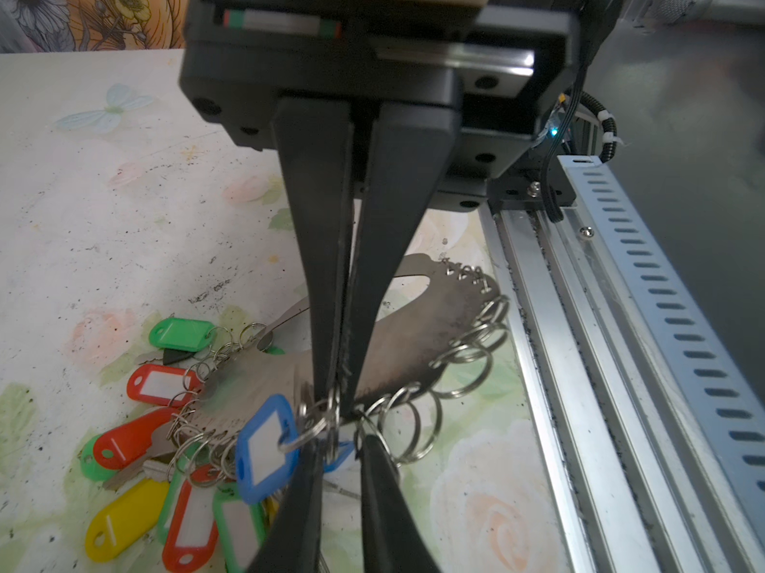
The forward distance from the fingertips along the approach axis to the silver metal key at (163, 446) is 5.8 cm.
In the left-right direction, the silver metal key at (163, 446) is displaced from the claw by 9.5 cm to the left.
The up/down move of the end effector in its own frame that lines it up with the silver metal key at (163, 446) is 7.0 cm down.
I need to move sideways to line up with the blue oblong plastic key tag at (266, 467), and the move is 2.3 cm to the left.
